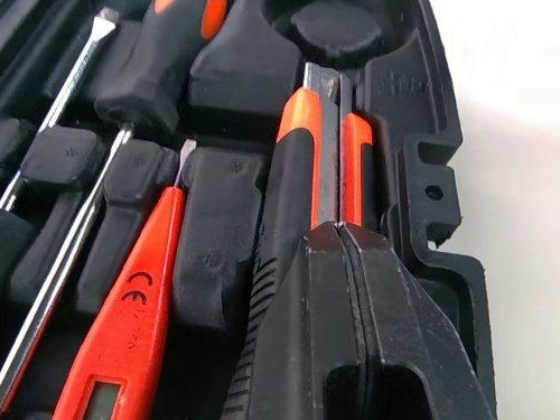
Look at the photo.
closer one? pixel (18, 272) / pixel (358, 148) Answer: Pixel (18, 272).
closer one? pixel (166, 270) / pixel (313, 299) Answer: Pixel (313, 299).
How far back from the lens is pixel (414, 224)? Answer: Approx. 106 millimeters.
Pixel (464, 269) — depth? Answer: Approx. 102 millimeters.
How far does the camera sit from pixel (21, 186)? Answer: Approx. 122 millimeters.
